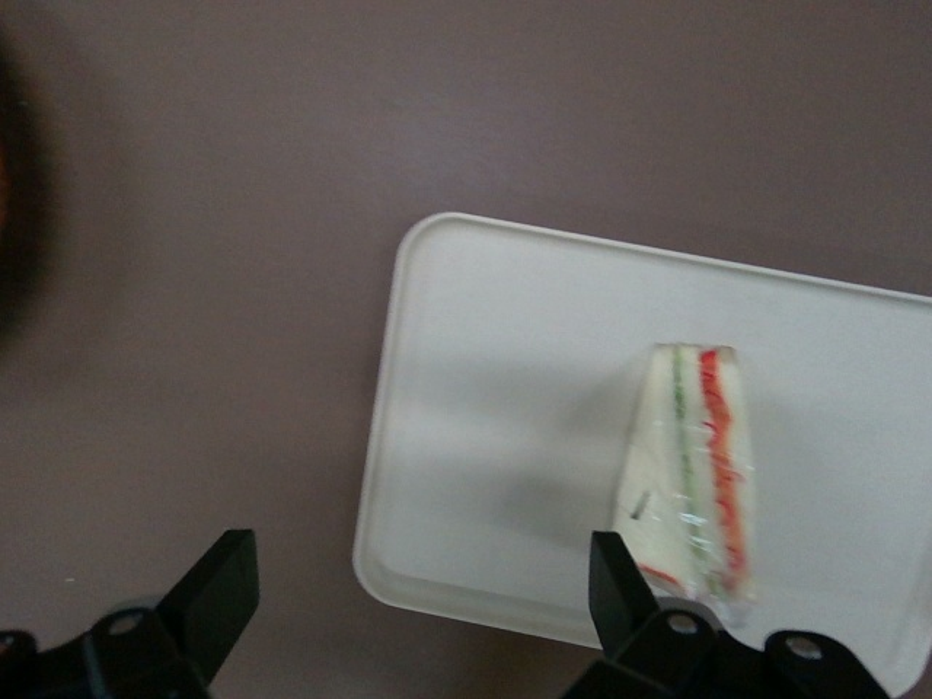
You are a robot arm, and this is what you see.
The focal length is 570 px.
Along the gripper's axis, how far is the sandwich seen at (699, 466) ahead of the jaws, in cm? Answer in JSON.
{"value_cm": 15.7}
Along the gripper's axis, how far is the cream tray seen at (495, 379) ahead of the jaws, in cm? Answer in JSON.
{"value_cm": 20.4}
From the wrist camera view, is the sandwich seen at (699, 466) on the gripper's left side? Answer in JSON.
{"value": false}
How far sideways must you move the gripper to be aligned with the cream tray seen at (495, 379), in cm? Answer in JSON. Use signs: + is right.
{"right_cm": 3.0}
